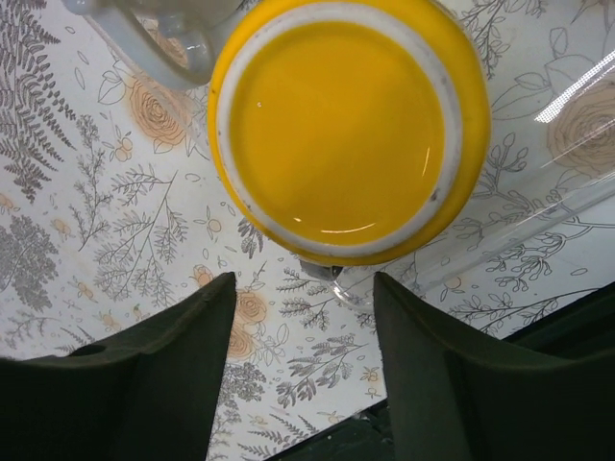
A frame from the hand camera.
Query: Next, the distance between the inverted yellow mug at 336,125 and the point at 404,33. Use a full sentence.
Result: The Euclidean distance from the inverted yellow mug at 336,125 to the point at 404,33 measures 27 millimetres.
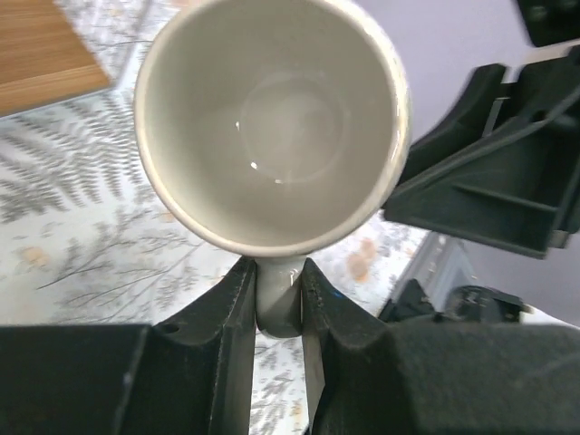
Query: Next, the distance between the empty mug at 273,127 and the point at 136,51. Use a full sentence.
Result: The Euclidean distance from the empty mug at 273,127 to the point at 136,51 measures 294 millimetres.
